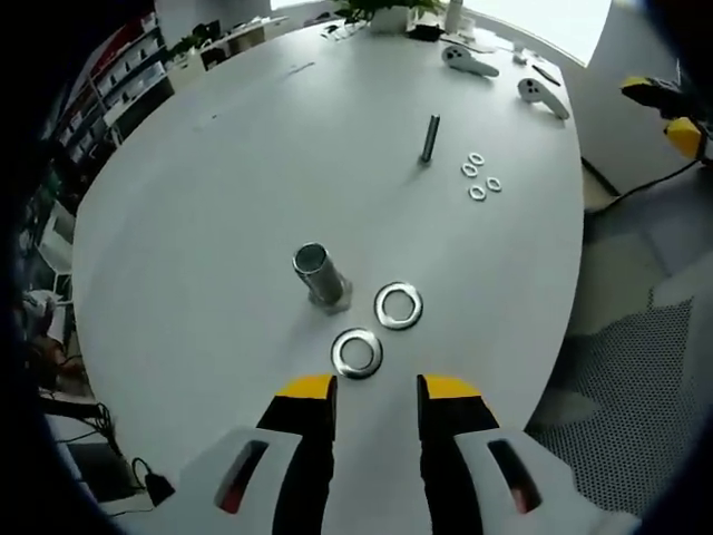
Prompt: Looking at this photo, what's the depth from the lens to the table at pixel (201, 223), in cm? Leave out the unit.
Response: 19.7

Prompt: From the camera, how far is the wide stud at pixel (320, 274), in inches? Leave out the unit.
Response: 4.4

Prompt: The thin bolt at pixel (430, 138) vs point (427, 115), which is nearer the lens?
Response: thin bolt at pixel (430, 138)

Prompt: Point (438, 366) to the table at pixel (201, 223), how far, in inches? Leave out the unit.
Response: 10.3

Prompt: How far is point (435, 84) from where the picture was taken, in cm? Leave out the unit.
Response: 30.8

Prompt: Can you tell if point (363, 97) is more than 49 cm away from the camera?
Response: nope

